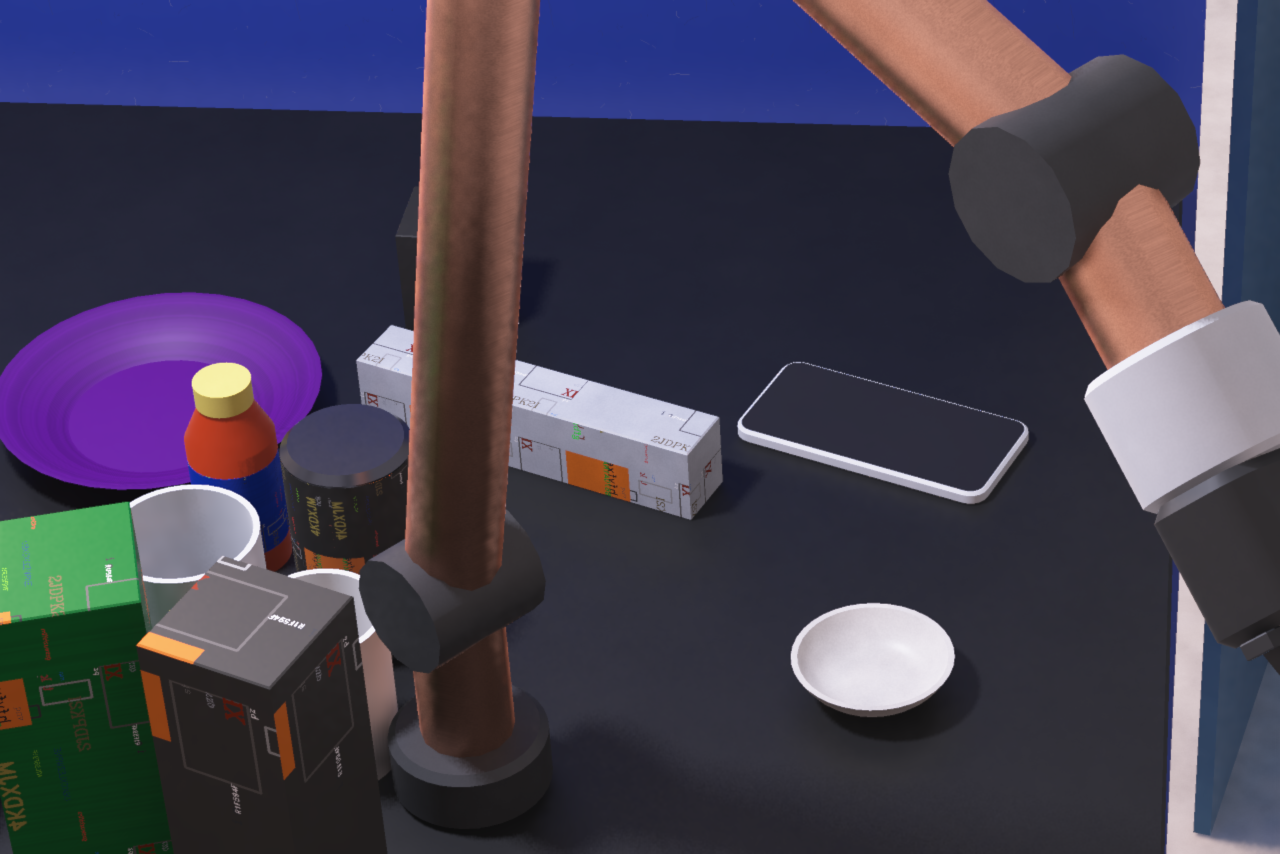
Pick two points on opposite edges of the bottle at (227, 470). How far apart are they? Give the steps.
Physical size ≈ 4.6 cm
Endpoints: (190, 476), (279, 462)
Size in pixels = √((279 − 190)² + (476 − 462)²) = 90 px
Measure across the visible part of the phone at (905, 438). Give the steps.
Physical size ≈ 14.8 cm
Endpoints: (757, 398), (1008, 466)
Size in pixels = √((1008 − 757)² + (466 − 398)²) = 260 px
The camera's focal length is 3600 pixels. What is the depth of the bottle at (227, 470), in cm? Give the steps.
Depth = focal length × physical size / size in pixels = 3600 × 4.6 / 90 = 184.0 cm
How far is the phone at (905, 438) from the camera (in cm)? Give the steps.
Depth = focal length × physical size / size in pixels = 3600 × 14.8 / 260 = 204.9 cm
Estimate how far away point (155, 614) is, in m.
1.715
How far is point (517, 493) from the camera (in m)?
1.928
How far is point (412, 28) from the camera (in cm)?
225.4
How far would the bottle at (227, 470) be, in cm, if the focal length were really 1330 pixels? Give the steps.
Depth = focal length × physical size / size in pixels = 1330 × 4.6 / 90 = 68.0 cm
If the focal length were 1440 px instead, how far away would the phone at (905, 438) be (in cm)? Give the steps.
Depth = focal length × physical size / size in pixels = 1440 × 14.8 / 260 = 82.0 cm
